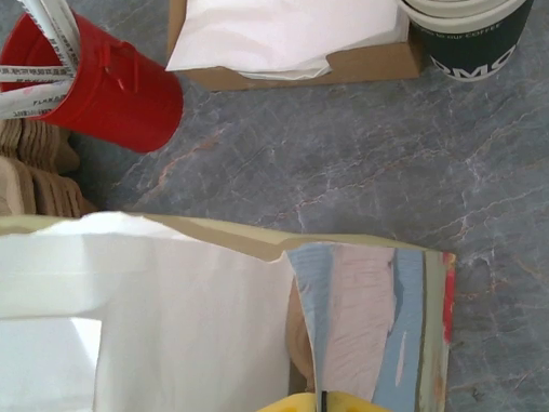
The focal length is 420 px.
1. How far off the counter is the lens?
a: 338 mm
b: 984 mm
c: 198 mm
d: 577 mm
a
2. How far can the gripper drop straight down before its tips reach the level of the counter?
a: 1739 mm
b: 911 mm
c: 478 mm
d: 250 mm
d
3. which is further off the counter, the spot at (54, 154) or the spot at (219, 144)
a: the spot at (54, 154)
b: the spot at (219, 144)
a
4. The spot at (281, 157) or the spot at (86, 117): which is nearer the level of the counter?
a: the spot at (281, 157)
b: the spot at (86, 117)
a
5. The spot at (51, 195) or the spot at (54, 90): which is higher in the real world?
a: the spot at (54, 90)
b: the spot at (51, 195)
a
